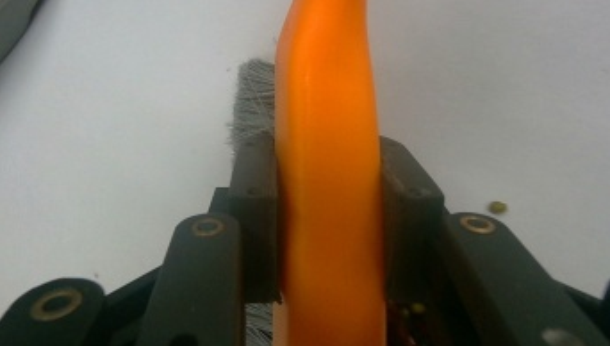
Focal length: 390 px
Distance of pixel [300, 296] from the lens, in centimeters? Around 8.1 cm.
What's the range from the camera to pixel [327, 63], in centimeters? Around 7.6 cm.
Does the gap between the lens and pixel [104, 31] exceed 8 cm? Yes.
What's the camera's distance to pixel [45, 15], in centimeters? Around 18.4 cm.
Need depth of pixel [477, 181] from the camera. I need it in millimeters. Around 127 mm.
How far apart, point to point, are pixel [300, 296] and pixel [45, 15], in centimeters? Around 19.4 cm.
